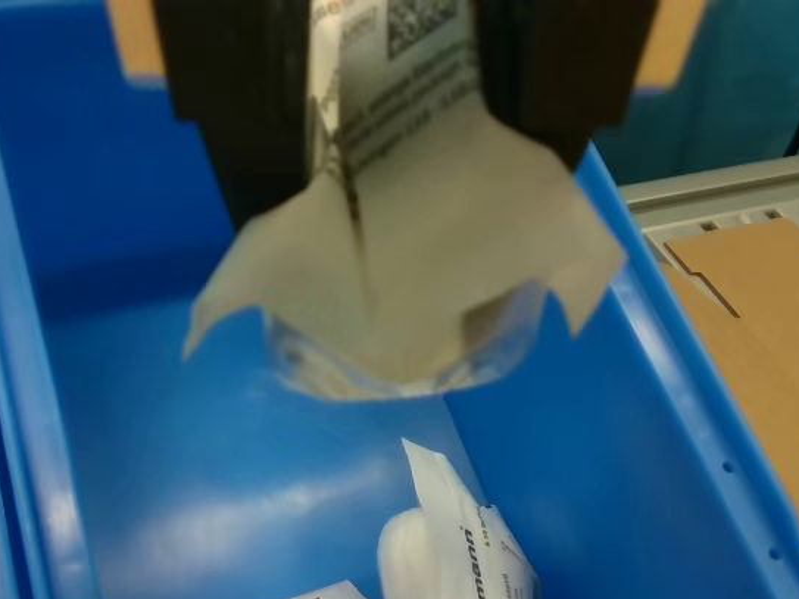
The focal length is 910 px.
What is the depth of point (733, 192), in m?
0.486
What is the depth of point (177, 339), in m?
0.331
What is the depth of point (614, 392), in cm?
22.7
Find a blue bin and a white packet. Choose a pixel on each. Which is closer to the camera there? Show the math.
Blue bin: pixel (192, 493), depth ~ 30.0 cm
White packet: pixel (453, 545), depth ~ 23.9 cm
Depths: 23.9 < 30.0
Closer: white packet
